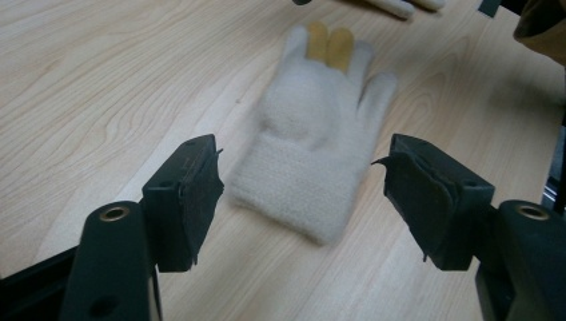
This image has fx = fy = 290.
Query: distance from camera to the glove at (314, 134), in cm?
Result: 20.1 centimeters
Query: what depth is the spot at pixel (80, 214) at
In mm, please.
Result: 165 millimeters
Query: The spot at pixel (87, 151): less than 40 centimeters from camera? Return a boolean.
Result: True
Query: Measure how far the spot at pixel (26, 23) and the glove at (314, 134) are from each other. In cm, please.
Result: 23.8 centimeters
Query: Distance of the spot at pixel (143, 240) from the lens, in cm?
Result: 6.3 centimeters
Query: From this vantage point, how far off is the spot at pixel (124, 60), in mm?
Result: 222 millimeters
